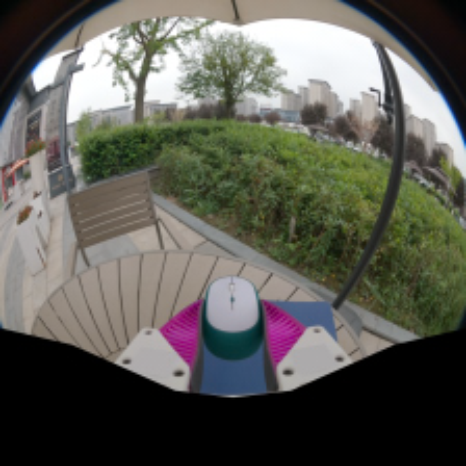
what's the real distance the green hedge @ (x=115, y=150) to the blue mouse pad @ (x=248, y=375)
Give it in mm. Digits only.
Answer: 3229
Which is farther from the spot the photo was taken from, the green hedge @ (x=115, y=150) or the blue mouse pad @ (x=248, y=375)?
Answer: green hedge
